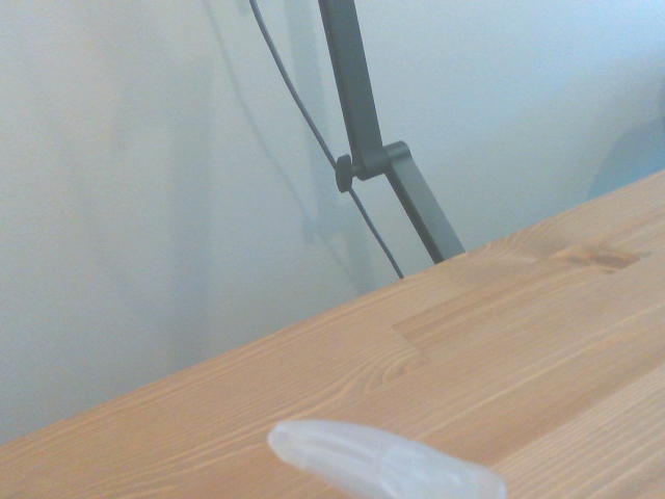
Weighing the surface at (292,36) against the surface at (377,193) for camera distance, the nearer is the surface at (292,36).
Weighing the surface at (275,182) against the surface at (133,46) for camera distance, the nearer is the surface at (133,46).
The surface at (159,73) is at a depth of 613 millimetres.
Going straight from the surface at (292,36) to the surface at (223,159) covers 149 millimetres.
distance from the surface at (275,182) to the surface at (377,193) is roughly 150 millimetres
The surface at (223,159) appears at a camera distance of 664 millimetres.
